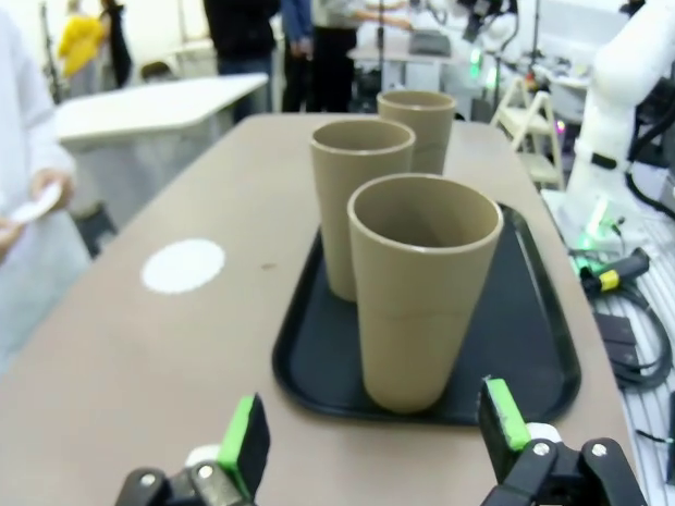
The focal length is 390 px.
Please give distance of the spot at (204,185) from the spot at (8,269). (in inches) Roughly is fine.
That's roughly 14 in.
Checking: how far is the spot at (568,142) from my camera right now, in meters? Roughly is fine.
Looks like 2.37 m.
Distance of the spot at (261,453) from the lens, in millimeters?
The spot at (261,453) sits about 113 mm away.
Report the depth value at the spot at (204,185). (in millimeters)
619 mm from the camera.
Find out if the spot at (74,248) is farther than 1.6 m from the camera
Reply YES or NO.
NO
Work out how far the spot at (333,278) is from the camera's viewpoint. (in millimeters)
Around 385 mm.
